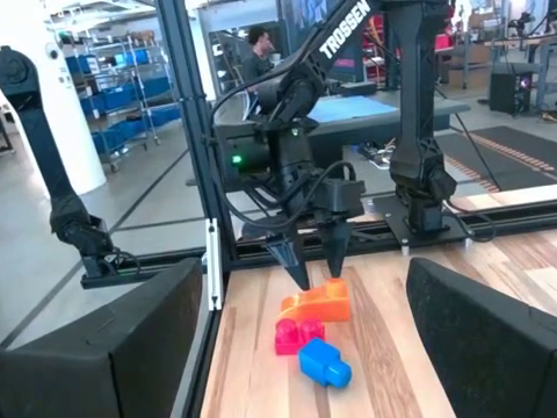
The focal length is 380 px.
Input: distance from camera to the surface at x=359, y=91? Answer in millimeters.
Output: Approx. 1447 millimeters.
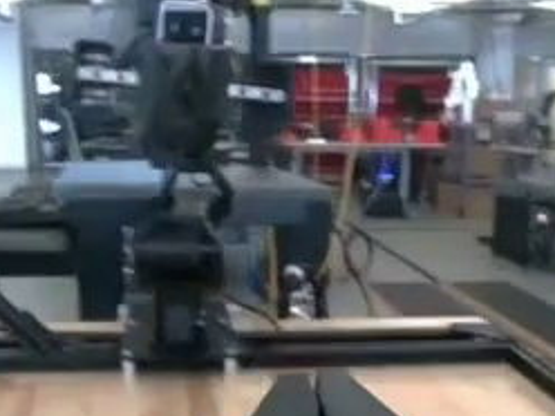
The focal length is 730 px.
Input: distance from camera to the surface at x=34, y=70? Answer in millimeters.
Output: Approx. 5080 millimeters.
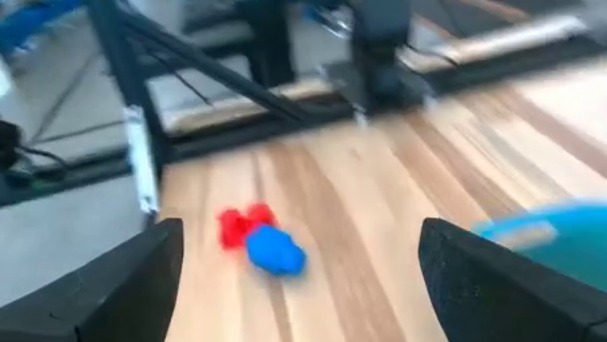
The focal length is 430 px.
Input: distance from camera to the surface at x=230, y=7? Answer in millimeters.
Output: Approx. 1032 millimeters.
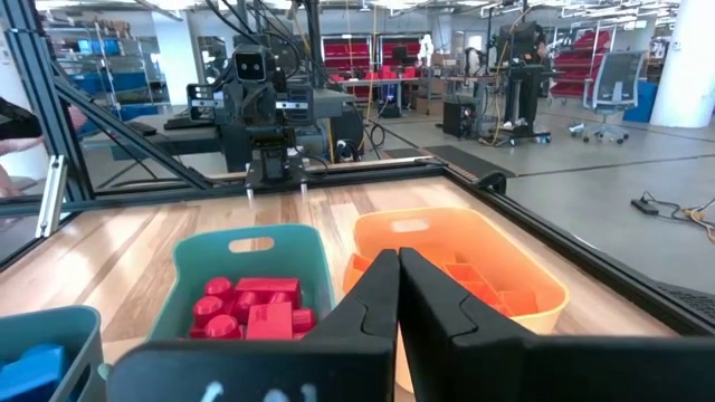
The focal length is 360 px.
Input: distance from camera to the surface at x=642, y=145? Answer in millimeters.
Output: Approx. 4365 millimeters.
